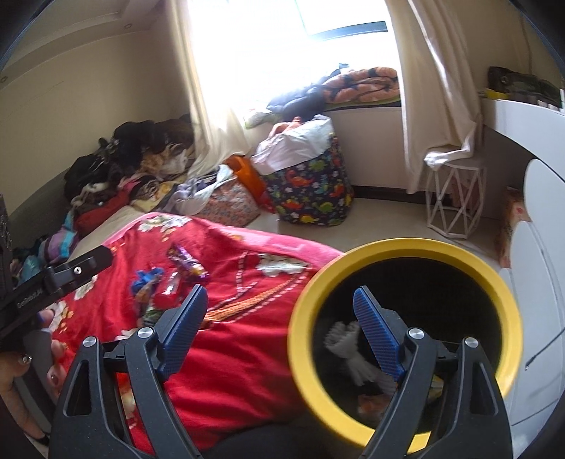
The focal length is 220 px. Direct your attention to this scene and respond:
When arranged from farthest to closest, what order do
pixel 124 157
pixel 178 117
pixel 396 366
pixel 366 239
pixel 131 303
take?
pixel 178 117, pixel 124 157, pixel 366 239, pixel 131 303, pixel 396 366

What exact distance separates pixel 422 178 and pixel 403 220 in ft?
0.92

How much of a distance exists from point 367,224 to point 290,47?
4.993 feet

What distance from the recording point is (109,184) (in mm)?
1306

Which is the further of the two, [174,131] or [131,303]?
[174,131]

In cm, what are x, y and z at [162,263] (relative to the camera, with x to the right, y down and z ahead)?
(-24.8, 6.6, 40.2)

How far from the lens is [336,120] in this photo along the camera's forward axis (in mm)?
1249

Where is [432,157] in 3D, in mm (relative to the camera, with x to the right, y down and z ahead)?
(736, -363, 820)

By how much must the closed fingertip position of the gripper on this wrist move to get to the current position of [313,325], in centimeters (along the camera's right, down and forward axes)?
(3.4, 6.5, 8.8)

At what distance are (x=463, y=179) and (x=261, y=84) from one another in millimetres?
1737

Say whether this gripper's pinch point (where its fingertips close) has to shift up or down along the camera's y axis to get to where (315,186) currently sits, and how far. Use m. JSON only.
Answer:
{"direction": "up", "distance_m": 0.282}

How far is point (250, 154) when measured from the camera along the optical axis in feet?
5.73

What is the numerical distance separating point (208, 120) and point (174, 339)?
183.7 centimetres

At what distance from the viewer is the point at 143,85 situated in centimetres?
175.1

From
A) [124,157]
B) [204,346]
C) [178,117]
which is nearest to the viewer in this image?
[204,346]

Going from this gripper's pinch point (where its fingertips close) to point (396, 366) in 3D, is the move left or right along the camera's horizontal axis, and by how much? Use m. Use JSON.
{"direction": "right", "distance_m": 0.042}

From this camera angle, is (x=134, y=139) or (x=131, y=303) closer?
(x=131, y=303)

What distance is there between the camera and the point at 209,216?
4.630 ft

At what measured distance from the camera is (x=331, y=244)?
1169 millimetres

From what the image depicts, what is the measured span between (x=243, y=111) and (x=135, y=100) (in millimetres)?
1466

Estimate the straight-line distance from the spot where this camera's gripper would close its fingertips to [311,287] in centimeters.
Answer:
12.6

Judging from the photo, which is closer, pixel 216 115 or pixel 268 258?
pixel 268 258

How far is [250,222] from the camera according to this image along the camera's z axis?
63.61 inches

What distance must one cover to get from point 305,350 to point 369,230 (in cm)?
111.1

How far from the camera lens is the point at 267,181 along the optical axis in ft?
4.21

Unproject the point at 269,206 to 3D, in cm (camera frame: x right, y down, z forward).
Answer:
(-9.2, -20.2, 171.1)

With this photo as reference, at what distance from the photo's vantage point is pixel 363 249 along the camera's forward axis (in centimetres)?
28.2
